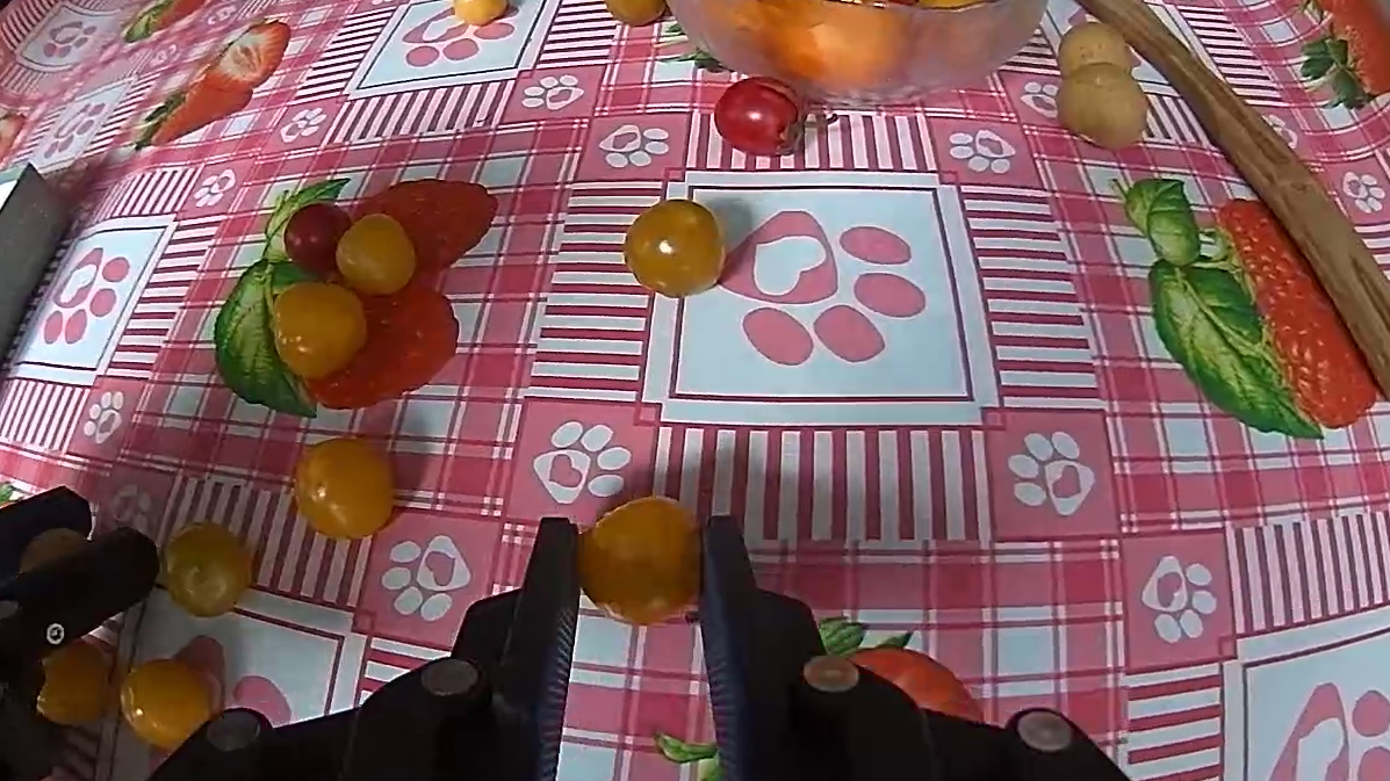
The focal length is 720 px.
Prompt: Can you estimate how wide the lone yellow-brown tomato at (675, 248) actually is?
Response: 2.2cm

Prompt: How much distance separates the camera from the orange tomato at (639, 557)?
Response: 10.8cm

